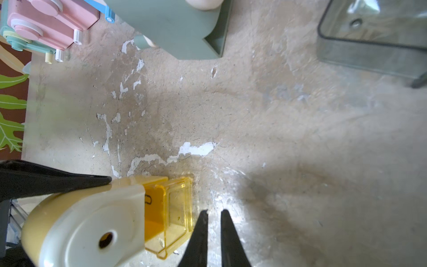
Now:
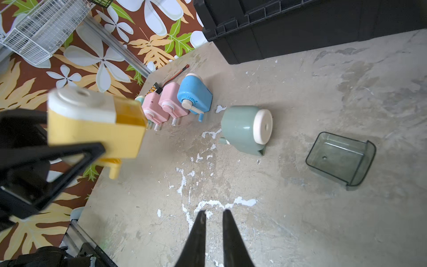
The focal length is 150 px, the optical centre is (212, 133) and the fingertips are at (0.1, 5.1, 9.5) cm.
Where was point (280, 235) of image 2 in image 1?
[256, 199]
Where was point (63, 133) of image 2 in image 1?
out of view
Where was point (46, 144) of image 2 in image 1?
out of view
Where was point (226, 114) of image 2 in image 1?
out of view
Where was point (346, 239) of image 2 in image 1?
[397, 195]
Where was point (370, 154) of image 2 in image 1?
out of view
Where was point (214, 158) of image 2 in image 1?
[143, 84]
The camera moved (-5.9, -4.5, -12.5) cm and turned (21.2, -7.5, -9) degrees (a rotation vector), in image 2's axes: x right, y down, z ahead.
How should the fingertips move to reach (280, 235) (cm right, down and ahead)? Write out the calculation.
Same point in image 1: (256, 199)
Lens distortion: small
With the camera's turn undone = (256, 199) rotated by (-21.2, 7.5, 9) degrees = (276, 301)
Shift in y = 301 − 235 = 66 px
Pixels from centre = 301 − 133 = 168 px
Depth = (focal length × move down − pixels from centre × move ahead) ÷ shift = (150 × (-4.5) − 168 × (-12.5)) ÷ 66 = (-675 − (-2100)) ÷ 66 = 1425 ÷ 66 = 21.6 cm
Right of the camera ≈ 9.7 cm
Down from the camera ≈ 13.9 cm
From the fingertips = (right, down, depth) − fingertips = (9.7, 13.9, 21.6) − (0.1, 5.1, 9.5) = (9.6, 8.8, 12.1) cm
Between the fingers? no
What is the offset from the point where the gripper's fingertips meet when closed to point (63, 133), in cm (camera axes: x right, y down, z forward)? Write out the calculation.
Same point in image 1: out of view, so can't triangulate
Depth ≈ 14.9 cm
Right of the camera = (x − centre x) × depth ÷ focal length = (63 − 212) × 14.9 ÷ 150 = -14.8 cm
Down from the camera = (y − centre y) × depth ÷ focal length = (133 − 133) × 14.9 ÷ 150 = 0.0 cm
From the fingertips = (right, down, depth) − fingertips = (-14.8, 0.0, 14.9) − (0.1, 5.1, 9.5) = (-14.9, -5.1, 5.4) cm
Between the fingers? no
